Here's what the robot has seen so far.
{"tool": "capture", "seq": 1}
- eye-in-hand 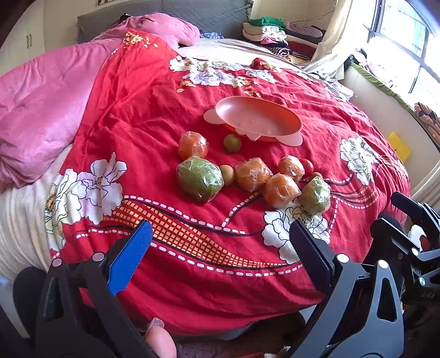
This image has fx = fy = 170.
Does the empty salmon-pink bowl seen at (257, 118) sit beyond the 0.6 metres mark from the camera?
no
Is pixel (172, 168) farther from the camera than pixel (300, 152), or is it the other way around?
Pixel (300, 152) is farther.
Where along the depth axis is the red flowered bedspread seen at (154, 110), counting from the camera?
The depth is 0.287 metres.
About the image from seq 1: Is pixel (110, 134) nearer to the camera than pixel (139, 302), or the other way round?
Pixel (139, 302) is nearer.
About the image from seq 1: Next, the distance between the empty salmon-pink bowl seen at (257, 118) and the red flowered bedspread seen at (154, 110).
It comes to 0.195 metres.
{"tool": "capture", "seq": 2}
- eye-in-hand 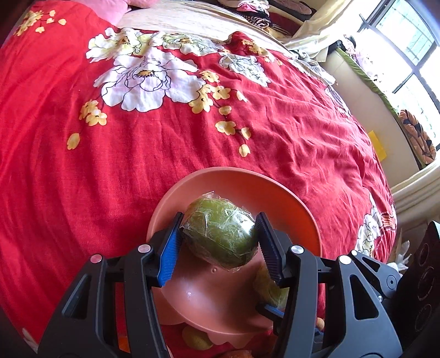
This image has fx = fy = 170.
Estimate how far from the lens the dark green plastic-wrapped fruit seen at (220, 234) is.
Close to 0.091 metres.
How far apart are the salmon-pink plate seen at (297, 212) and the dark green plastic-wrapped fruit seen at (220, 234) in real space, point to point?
It's about 0.094 metres.
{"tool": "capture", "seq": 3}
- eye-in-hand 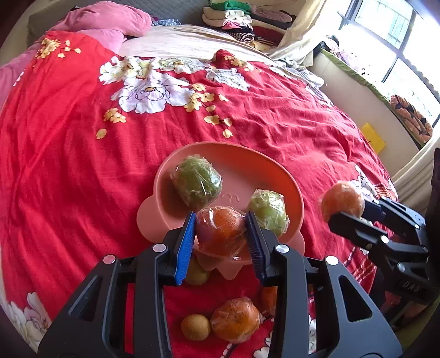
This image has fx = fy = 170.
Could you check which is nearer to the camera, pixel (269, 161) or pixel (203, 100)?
That's pixel (269, 161).
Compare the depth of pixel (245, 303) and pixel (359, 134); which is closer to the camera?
Pixel (245, 303) sits closer.
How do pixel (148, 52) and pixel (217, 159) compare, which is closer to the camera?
Pixel (217, 159), I think.
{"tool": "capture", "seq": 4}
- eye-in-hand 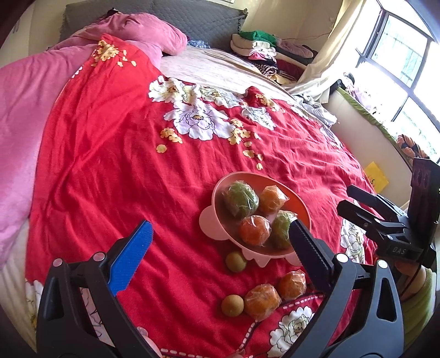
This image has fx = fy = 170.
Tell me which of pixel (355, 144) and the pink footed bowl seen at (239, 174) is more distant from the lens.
Looks like pixel (355, 144).
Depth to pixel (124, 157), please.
I'd estimate 0.224 metres.
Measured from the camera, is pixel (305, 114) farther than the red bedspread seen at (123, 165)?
yes
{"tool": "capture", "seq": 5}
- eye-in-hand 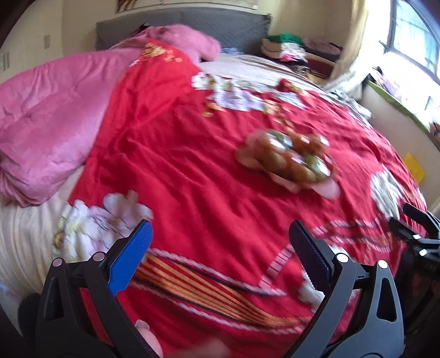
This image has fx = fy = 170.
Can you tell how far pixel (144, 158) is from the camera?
It's 0.226 metres away.
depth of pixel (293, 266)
0.148 metres, roughly.
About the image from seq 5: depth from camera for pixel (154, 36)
Its depth is about 0.602 metres.
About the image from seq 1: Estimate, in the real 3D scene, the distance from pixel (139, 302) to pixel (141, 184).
Straight line: 0.131 metres.
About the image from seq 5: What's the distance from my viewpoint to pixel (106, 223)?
Somewhere near 0.163 metres.
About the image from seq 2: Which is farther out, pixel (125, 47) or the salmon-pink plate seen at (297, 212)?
Pixel (125, 47) is more distant.
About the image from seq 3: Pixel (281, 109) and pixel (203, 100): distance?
Around 0.155 metres.
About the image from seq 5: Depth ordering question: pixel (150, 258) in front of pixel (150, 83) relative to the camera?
yes
